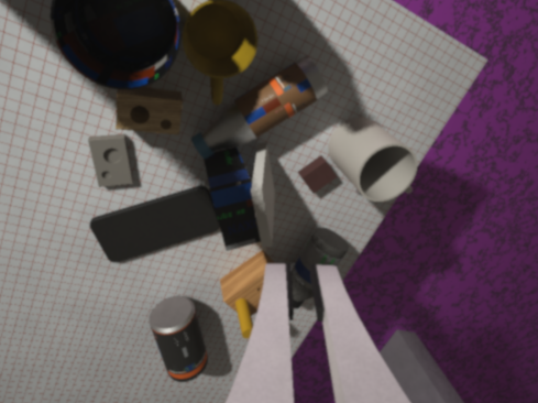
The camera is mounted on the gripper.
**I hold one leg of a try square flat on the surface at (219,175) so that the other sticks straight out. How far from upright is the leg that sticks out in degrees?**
roughly 90 deg

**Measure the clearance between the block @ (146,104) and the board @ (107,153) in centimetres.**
roughly 2 cm

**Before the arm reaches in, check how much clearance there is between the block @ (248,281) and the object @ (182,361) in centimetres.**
roughly 4 cm

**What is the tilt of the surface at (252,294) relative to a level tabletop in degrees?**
roughly 2 deg

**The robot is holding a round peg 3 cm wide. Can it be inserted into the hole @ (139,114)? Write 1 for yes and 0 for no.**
0

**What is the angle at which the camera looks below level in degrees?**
roughly 55 deg

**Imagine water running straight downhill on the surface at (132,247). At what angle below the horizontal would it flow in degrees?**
roughly 0 deg

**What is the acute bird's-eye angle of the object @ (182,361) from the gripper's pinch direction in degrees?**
roughly 83 deg

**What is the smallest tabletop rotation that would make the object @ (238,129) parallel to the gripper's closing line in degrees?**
roughly 30 deg

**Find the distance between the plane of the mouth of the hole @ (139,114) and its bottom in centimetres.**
roughly 3 cm

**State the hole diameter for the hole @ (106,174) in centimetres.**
roughly 1 cm

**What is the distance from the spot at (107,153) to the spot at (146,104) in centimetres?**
roughly 9 cm

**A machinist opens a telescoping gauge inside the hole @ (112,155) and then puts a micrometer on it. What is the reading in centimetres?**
roughly 2 cm

